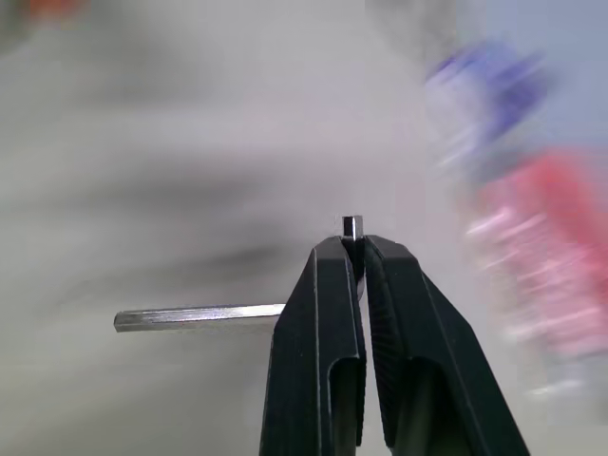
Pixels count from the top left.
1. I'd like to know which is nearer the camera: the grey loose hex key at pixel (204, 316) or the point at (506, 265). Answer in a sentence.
Of the grey loose hex key at pixel (204, 316) and the point at (506, 265), the one in front from the camera's view is the grey loose hex key at pixel (204, 316).
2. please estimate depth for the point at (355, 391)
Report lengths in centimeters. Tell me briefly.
The point at (355, 391) is at a depth of 6.1 cm.
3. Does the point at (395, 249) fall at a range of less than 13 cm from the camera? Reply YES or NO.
YES
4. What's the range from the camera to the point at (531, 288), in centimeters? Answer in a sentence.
The point at (531, 288) has a depth from the camera of 26.3 cm.
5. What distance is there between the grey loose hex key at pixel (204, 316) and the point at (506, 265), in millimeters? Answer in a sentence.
The actual distance between the grey loose hex key at pixel (204, 316) and the point at (506, 265) is close to 238 mm.
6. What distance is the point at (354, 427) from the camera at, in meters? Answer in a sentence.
The distance from the camera to the point at (354, 427) is 0.064 m.
